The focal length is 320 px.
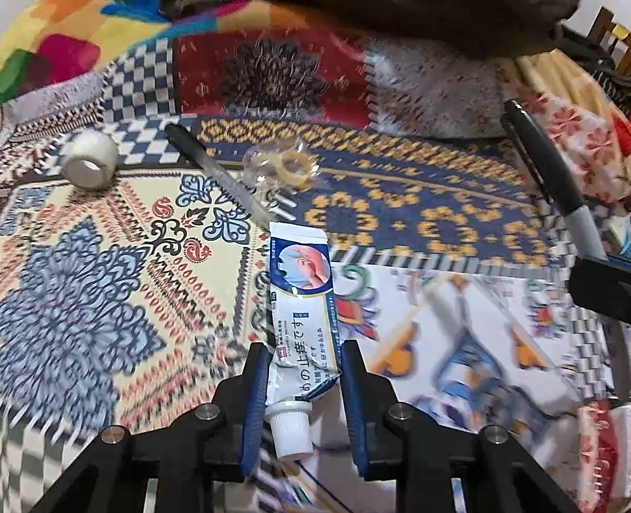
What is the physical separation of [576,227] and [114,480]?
15.5 centimetres

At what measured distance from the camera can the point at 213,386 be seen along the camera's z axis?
5.15 inches

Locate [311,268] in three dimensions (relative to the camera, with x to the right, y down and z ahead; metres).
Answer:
(-0.002, 0.005, 0.138)

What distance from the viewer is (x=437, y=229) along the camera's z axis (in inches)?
7.60

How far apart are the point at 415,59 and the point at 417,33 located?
31 mm

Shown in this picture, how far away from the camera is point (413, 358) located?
149 mm

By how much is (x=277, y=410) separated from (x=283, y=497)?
51mm

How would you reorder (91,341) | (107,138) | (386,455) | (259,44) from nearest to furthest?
(386,455), (91,341), (107,138), (259,44)

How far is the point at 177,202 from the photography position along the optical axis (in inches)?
7.09

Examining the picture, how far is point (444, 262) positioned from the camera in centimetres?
18.1

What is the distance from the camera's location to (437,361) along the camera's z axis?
0.149 meters

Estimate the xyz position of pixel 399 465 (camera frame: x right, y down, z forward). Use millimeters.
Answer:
(20, 49, 61)

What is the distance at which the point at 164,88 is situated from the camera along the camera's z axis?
0.911 feet

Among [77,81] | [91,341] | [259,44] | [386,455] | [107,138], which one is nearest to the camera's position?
[386,455]

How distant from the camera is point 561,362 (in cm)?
15.4

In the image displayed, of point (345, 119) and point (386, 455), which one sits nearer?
point (386, 455)

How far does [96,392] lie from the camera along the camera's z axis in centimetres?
11.8

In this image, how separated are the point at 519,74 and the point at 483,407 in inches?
16.00

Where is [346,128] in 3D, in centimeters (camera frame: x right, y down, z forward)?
(2.5, -10.0, 23.3)

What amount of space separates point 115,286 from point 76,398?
6.5cm

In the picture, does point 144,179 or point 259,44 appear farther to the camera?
point 259,44

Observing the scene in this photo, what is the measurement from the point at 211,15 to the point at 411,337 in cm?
34.4

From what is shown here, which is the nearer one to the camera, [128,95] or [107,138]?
[107,138]
